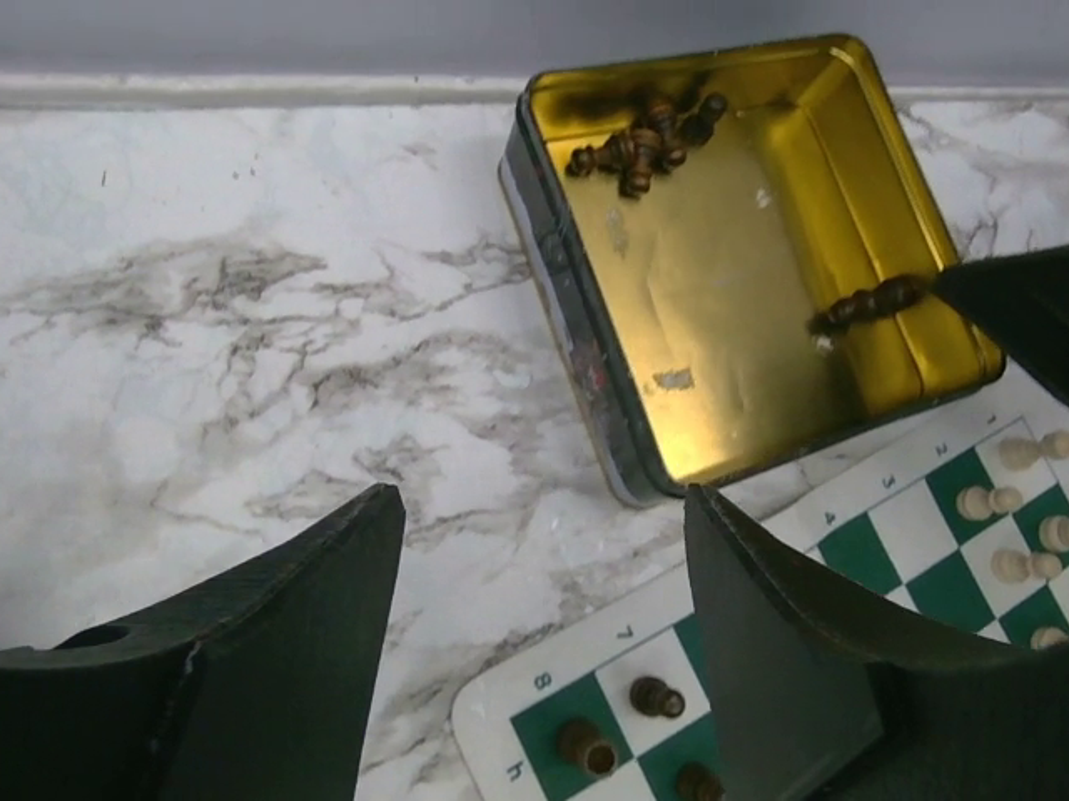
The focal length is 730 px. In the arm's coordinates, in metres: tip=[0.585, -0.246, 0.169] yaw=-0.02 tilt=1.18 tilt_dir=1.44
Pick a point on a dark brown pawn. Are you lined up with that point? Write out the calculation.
Dark brown pawn: pixel (700, 124)
Spot straight below the gripper: (454, 559)
Offset right in the picture ≈ 0.099 m
Offset up in the picture ≈ 0.197 m
Picture right, in the arm's axes = (cos(yaw), sin(yaw)) = (cos(-0.02), sin(-0.02)) = (1.000, -0.020)
Picture up, in the arm's axes = (-sin(yaw), cos(yaw)) = (0.020, 1.000)
Move = offset right × picture right + offset up × picture up = 0.099 × (1.000, -0.020) + 0.197 × (0.020, 1.000) = (0.103, 0.195) m
New position = tip + move = (0.585, -0.246) + (0.103, 0.195) = (0.688, -0.051) m
Length of the move = √(0.103² + 0.195²) = 0.221 m
Lined up (within 0.02 m)? 0.221 ≥ 0.02, so no
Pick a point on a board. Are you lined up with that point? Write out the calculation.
Board: pixel (877, 524)
Spot straight below the gripper: (454, 559)
Offset right in the picture ≈ 0.192 m
Offset up in the picture ≈ 0.020 m
Picture right, in the arm's axes = (cos(yaw), sin(yaw)) = (cos(-0.02), sin(-0.02)) = (1.000, -0.020)
Picture up, in the arm's axes = (-sin(yaw), cos(yaw)) = (0.020, 1.000)
Move = offset right × picture right + offset up × picture up = 0.192 × (1.000, -0.020) + 0.020 × (0.020, 1.000) = (0.192, 0.016) m
New position = tip + move = (0.585, -0.246) + (0.192, 0.016) = (0.777, -0.230) m
Length of the move = √(0.192² + 0.016²) = 0.193 m
Lined up (within 0.02 m)? 0.193 ≥ 0.02, so no
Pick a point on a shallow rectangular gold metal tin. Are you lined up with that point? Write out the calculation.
Shallow rectangular gold metal tin: pixel (792, 216)
Spot straight below the gripper: (454, 559)
Offset right in the picture ≈ 0.157 m
Offset up in the picture ≈ 0.170 m
Picture right, in the arm's axes = (cos(yaw), sin(yaw)) = (cos(-0.02), sin(-0.02)) = (1.000, -0.020)
Picture up, in the arm's axes = (-sin(yaw), cos(yaw)) = (0.020, 1.000)
Move = offset right × picture right + offset up × picture up = 0.157 × (1.000, -0.020) + 0.170 × (0.020, 1.000) = (0.160, 0.167) m
New position = tip + move = (0.585, -0.246) + (0.160, 0.167) = (0.745, -0.079) m
Length of the move = √(0.160² + 0.167²) = 0.231 m
Lined up (within 0.02 m)? 0.231 ≥ 0.02, so no
